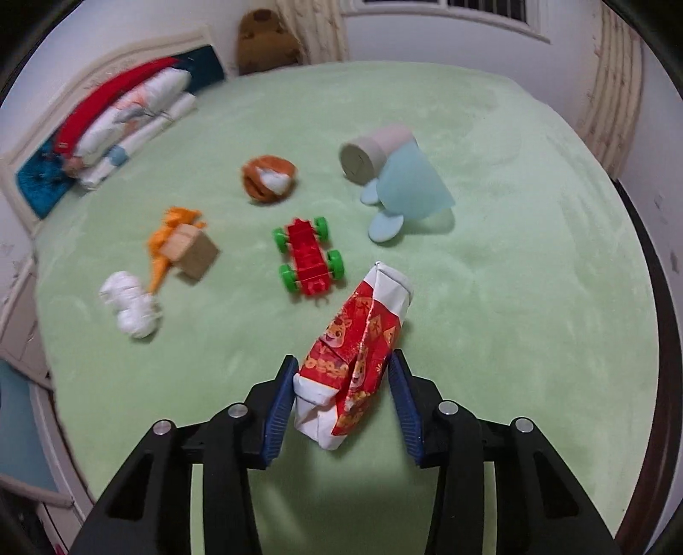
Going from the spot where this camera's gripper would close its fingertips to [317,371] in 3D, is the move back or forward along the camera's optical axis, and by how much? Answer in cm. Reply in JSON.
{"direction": "back", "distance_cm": 2.9}

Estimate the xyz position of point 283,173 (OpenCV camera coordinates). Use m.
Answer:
(-0.062, -0.127, 0.244)

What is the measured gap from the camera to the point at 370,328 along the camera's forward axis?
109mm

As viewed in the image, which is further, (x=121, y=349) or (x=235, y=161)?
(x=235, y=161)

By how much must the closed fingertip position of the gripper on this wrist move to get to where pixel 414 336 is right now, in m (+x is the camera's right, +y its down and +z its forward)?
(0.038, -0.014, 0.012)

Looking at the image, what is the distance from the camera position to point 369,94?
47.1 centimetres

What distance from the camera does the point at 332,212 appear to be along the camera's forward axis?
0.222m

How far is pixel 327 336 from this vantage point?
0.352 ft

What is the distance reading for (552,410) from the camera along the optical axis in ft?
0.331

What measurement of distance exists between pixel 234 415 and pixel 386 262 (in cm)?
13.9

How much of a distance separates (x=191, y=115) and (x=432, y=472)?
4.477 ft

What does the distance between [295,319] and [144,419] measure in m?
0.133

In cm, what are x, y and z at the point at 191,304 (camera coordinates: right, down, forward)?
(-12.0, 0.6, 18.2)

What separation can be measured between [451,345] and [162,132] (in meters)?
1.330

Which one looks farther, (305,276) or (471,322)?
(305,276)

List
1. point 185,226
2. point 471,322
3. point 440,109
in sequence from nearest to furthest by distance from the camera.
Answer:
1. point 471,322
2. point 185,226
3. point 440,109

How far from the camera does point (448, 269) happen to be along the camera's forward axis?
16.7 centimetres

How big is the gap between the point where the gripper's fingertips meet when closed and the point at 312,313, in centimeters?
4.7

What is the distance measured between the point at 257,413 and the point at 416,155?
0.177 metres

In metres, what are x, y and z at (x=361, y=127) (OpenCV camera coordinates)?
(0.027, -0.256, 0.338)

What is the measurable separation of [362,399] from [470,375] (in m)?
0.063

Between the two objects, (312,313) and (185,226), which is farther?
(185,226)

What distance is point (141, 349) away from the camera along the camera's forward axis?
162mm

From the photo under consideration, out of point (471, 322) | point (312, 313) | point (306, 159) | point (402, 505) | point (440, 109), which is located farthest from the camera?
point (440, 109)

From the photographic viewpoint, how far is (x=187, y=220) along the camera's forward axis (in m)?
0.232

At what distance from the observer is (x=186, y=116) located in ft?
2.791

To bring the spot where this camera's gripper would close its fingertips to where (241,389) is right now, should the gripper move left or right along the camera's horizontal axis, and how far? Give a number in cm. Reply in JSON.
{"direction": "left", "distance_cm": 6.0}
